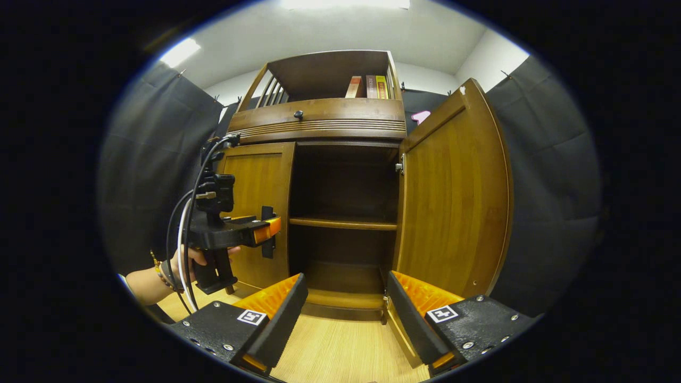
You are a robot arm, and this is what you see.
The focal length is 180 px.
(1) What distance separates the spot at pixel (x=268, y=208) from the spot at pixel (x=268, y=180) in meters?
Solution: Around 0.098 m
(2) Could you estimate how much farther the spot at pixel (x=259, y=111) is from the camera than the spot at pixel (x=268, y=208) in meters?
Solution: Around 0.072 m
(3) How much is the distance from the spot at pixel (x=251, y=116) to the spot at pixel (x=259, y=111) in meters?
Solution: Around 0.034 m
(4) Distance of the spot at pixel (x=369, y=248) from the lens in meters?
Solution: Around 0.782 m
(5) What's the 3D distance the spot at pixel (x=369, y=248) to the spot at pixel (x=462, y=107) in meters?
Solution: Around 0.763 m
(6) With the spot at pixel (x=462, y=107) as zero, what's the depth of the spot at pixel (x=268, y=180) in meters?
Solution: Around 0.298 m
